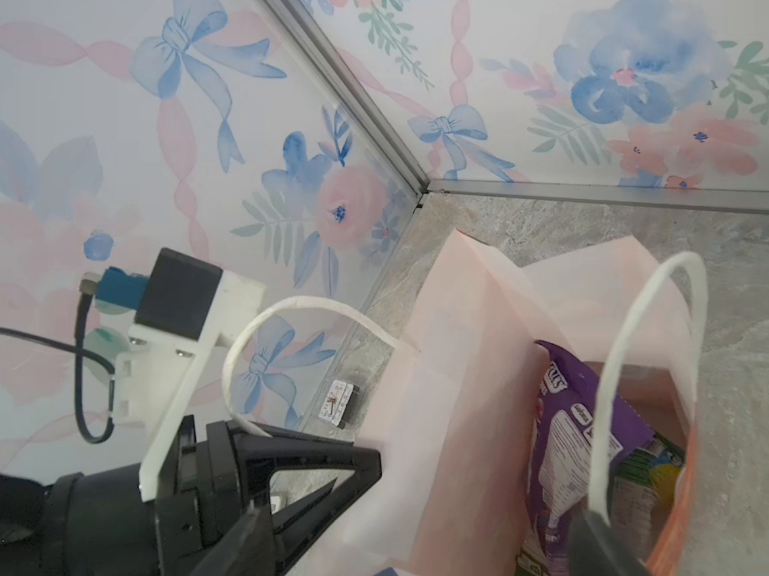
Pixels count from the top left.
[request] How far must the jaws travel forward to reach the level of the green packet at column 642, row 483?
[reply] Close to 16.2 cm.
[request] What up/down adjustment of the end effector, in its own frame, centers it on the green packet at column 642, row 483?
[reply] The up/down offset of the green packet at column 642, row 483 from the tool axis, in gripper coordinates, is 17.9 cm down.
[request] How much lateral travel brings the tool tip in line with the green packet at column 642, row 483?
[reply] About 16.4 cm right.
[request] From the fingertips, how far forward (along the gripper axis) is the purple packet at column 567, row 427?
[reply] That'd be 17.1 cm.
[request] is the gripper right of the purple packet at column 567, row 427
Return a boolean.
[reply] false
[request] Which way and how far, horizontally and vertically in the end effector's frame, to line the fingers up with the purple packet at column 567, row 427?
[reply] Move the gripper 10.6 cm right and 13.6 cm down.
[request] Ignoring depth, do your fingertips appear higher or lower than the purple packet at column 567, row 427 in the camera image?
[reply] In the camera image, the fingertips appear lower than the purple packet at column 567, row 427.
